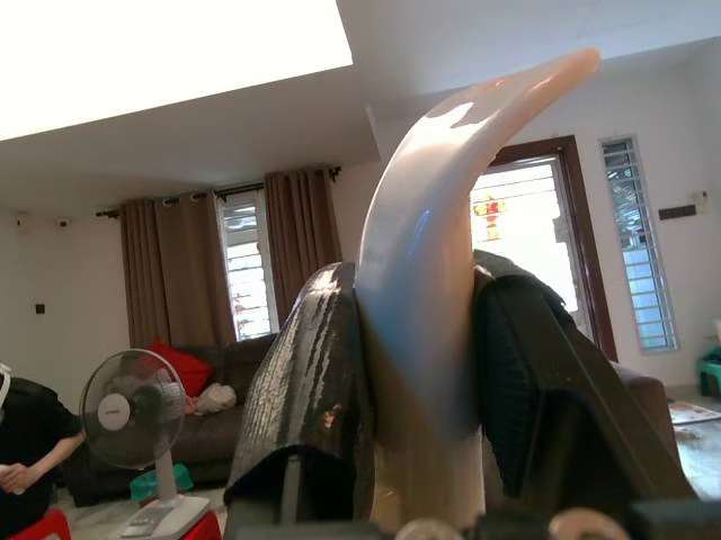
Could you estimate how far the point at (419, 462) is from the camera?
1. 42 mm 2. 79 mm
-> 2.
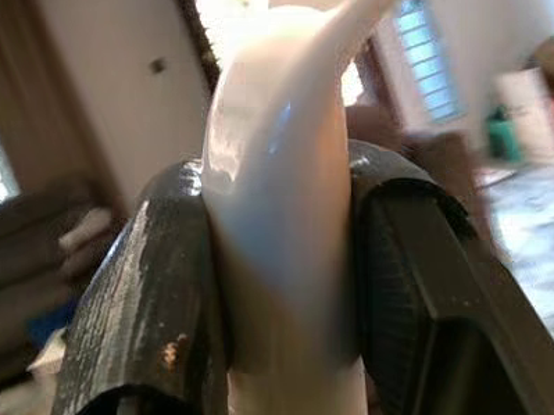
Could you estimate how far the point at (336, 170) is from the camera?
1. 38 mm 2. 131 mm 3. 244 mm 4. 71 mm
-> 4.
